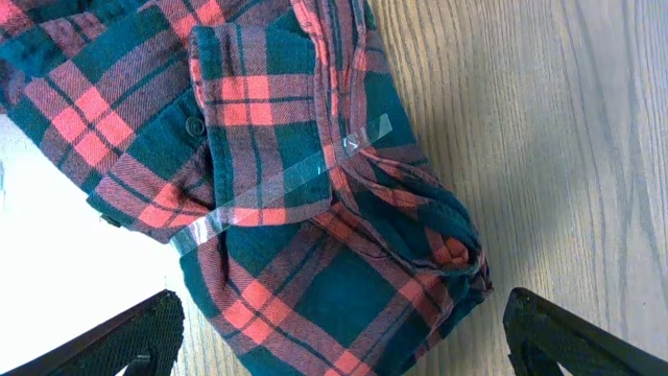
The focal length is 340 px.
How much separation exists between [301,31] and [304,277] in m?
0.139

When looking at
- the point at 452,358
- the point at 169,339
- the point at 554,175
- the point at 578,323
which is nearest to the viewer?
the point at 578,323

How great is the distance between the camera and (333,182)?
201 millimetres

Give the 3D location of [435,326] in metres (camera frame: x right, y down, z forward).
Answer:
(0.069, 0.095, 0.235)

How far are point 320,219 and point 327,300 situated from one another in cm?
4.7

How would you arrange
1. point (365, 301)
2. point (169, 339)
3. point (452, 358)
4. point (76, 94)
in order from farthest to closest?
point (452, 358), point (365, 301), point (76, 94), point (169, 339)

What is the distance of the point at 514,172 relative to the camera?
30.2cm

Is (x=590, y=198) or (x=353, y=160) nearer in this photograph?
(x=353, y=160)

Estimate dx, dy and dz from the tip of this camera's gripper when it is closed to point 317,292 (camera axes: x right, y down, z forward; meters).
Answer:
(-0.010, 0.026, 0.101)

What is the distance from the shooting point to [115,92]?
162mm

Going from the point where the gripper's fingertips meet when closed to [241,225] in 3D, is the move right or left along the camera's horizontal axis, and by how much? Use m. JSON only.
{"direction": "left", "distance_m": 0.050}

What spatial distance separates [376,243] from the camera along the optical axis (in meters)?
0.211

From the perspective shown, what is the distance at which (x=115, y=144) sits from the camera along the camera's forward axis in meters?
0.166

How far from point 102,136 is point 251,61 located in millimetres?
82

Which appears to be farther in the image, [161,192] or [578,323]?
[161,192]

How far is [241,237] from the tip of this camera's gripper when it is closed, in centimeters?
10.1

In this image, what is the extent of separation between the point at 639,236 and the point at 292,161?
0.377m

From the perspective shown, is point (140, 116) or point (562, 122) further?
point (562, 122)

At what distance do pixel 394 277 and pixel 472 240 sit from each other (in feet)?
0.190

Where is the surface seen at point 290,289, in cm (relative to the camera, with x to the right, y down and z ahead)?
(-2.5, 5.6, 18.9)

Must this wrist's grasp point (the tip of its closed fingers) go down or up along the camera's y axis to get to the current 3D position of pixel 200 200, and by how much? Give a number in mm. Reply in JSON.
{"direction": "up", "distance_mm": 28}

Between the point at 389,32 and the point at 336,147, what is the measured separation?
0.131 m

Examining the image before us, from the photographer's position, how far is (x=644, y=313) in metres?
0.346

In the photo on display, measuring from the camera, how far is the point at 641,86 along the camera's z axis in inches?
13.82

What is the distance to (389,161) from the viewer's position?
21.2 cm

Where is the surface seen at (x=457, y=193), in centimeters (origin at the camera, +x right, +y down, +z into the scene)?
(10.2, 0.4, 28.5)

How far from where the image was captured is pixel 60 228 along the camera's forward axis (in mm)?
205
